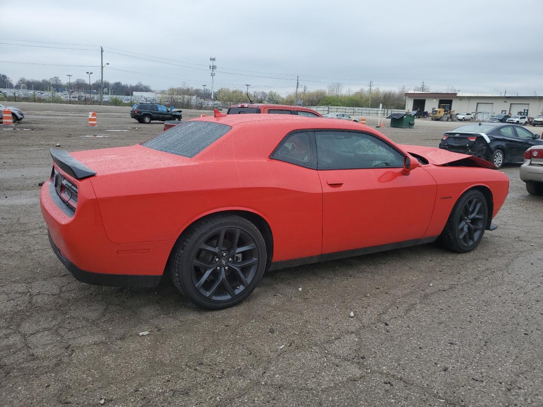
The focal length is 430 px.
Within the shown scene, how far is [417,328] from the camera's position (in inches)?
130

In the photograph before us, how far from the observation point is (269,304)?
11.8ft

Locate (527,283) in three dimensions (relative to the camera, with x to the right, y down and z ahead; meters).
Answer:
(2.50, 0.78, 4.23)

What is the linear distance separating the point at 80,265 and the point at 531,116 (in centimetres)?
8749

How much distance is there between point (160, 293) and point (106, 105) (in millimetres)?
75253

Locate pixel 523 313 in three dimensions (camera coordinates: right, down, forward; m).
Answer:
(2.09, 0.91, 3.61)

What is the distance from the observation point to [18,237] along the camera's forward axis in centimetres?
499

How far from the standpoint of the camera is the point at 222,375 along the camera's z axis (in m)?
2.64

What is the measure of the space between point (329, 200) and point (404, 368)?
1525mm

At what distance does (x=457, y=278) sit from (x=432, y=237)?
0.62 m

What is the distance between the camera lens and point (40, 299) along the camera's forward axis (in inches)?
138

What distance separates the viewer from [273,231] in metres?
3.60

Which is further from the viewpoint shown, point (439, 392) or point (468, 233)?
point (468, 233)

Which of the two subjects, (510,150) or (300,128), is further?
(510,150)

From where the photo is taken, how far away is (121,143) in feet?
51.6

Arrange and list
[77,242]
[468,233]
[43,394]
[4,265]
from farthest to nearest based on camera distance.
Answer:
[468,233], [4,265], [77,242], [43,394]

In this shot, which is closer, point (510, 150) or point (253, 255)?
point (253, 255)

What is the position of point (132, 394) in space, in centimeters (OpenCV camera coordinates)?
(-78, 107, 243)

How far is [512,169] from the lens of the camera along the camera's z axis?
13602 mm

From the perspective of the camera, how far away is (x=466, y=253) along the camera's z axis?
16.6ft

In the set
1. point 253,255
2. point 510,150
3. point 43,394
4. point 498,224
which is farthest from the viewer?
point 510,150

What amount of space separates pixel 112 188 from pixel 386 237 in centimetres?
266

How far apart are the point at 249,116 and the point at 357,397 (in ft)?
8.69
